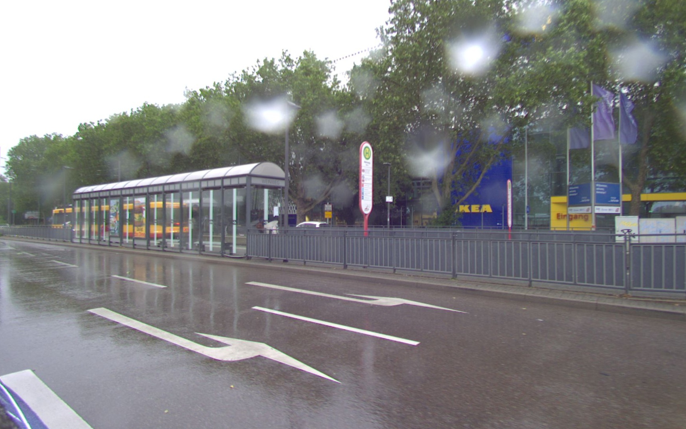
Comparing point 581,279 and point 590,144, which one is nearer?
point 581,279

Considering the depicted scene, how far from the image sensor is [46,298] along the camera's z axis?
7.23 meters

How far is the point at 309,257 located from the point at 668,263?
7.32 m

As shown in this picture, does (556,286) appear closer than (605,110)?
Yes

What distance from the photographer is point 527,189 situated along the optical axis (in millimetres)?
29015

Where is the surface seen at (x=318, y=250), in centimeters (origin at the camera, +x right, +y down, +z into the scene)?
(-66, 92, 1046)

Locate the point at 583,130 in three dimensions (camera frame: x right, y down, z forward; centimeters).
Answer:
(1801, -614, 3023)

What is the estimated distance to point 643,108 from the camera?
31.6 metres

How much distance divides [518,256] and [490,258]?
0.51 m

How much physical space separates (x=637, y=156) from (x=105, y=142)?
67.6 meters

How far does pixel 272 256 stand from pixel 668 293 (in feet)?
29.0

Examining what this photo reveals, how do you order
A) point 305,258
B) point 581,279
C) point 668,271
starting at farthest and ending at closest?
point 305,258
point 581,279
point 668,271

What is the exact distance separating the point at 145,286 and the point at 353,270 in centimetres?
1143

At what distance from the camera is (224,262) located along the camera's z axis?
12176 millimetres

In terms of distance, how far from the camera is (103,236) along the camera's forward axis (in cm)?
1982

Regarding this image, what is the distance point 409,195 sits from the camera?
5478 centimetres

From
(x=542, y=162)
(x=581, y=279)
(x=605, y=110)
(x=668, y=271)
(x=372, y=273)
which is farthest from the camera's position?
(x=542, y=162)

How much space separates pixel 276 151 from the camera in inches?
1550

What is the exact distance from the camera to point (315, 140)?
39.2 m

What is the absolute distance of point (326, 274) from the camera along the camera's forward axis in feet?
30.8

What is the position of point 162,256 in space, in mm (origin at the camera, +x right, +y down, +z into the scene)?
(-6811, 1538, 14532)

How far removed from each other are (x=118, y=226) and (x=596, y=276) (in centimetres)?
1907

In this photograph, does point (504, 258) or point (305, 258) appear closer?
point (504, 258)
